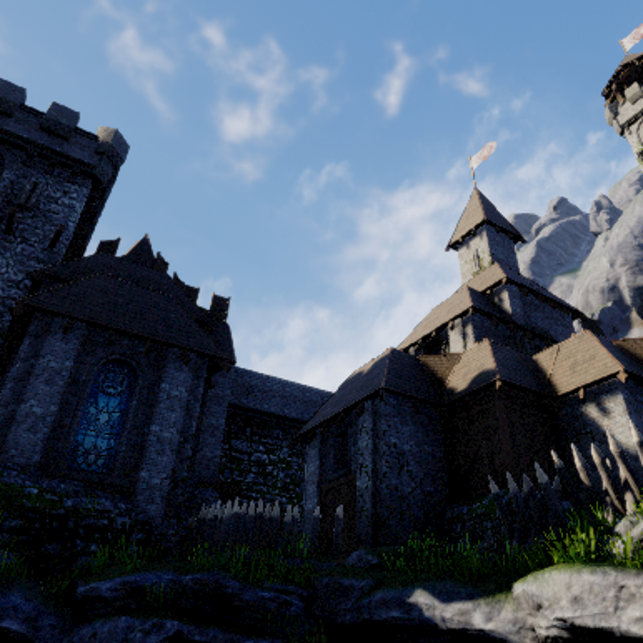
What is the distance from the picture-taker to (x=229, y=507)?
57.3 feet

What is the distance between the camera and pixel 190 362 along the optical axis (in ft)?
66.4

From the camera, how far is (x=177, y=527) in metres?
17.8

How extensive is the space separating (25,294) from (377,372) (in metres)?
15.6

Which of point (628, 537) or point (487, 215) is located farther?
point (487, 215)

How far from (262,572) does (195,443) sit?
13.2 m

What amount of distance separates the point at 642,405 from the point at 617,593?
39.3 feet

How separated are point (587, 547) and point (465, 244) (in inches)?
1187

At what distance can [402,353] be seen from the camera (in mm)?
24052

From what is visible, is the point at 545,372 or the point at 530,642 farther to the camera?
the point at 545,372

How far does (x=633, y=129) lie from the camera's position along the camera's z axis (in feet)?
155

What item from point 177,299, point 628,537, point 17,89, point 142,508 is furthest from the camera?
point 17,89

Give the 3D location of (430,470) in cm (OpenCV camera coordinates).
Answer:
(417, 549, 2026)

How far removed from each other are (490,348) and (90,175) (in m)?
21.7

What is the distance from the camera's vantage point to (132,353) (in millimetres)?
19493

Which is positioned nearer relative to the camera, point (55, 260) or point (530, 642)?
point (530, 642)

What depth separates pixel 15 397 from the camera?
56.2 feet

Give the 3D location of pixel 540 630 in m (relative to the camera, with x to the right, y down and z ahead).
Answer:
(3.99, 5.52, 9.86)

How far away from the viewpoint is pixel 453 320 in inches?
1071

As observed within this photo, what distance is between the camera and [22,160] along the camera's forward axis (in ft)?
87.5

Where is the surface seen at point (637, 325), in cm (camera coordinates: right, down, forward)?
(4746, 51, 7651)

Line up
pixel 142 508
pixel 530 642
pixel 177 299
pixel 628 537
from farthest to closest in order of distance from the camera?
pixel 177 299 → pixel 142 508 → pixel 530 642 → pixel 628 537

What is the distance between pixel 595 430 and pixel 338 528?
984 cm
